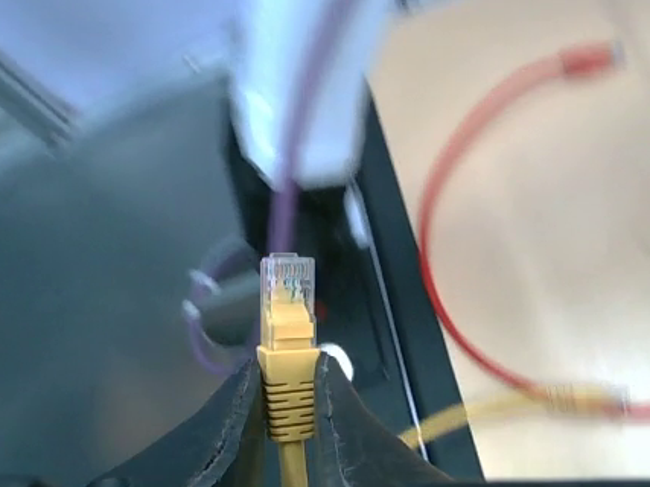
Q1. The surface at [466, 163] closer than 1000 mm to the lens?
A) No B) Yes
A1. B

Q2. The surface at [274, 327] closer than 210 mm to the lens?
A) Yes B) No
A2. A

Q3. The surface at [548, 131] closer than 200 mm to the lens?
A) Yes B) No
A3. B

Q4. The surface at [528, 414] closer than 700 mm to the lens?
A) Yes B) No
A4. A

